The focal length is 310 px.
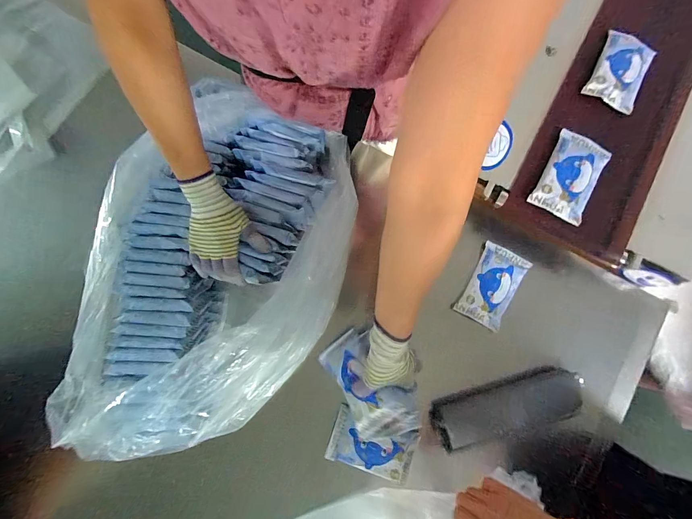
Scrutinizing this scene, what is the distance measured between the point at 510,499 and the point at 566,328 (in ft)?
1.16

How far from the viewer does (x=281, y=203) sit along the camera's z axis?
0.52 meters

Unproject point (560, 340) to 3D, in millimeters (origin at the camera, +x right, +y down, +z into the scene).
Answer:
(416, 157, 609)

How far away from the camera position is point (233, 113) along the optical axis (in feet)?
1.73

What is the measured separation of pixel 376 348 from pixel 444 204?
0.23 metres

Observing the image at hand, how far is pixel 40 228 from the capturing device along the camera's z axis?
68.7cm

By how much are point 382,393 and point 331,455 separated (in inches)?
6.68

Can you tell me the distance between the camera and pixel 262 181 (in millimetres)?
525

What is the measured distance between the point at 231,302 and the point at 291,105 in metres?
0.35

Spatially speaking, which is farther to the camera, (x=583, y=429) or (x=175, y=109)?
(x=583, y=429)

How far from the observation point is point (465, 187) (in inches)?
11.18

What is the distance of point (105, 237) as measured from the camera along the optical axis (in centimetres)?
47.9

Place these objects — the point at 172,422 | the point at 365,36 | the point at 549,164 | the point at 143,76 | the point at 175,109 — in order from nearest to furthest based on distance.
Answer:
1. the point at 365,36
2. the point at 143,76
3. the point at 175,109
4. the point at 172,422
5. the point at 549,164

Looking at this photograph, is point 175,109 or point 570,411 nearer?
point 175,109

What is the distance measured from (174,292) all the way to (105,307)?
10.0 cm

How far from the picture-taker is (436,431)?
52.8cm

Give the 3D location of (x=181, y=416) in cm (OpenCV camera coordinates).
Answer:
(-24.0, 22.9, 45.9)

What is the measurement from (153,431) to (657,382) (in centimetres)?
104.0

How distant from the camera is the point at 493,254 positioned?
0.56m

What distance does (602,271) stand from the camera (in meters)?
0.59

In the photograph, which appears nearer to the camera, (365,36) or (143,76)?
(365,36)

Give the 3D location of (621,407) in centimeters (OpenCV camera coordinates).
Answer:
(47.7, 25.7, 54.5)

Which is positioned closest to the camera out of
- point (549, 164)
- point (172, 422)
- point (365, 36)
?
point (365, 36)
